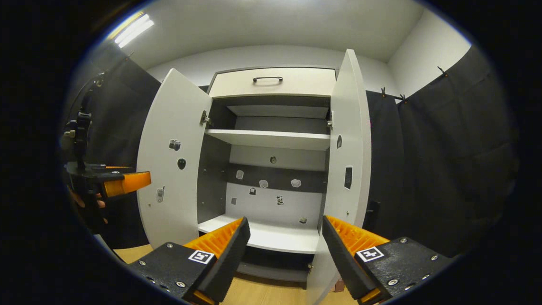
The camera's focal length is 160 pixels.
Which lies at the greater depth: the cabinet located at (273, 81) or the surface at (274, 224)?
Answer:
That would be the surface at (274, 224).
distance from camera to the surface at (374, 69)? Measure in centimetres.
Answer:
Roughly 153.9 centimetres.
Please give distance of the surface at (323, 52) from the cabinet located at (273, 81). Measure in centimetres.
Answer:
I'd say 190.2 centimetres.
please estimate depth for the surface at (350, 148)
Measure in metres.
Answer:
It's roughly 0.217 metres from the lens.
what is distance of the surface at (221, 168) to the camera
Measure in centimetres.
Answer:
Approximately 67.1 centimetres.
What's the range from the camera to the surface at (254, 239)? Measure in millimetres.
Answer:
478 millimetres, roughly.
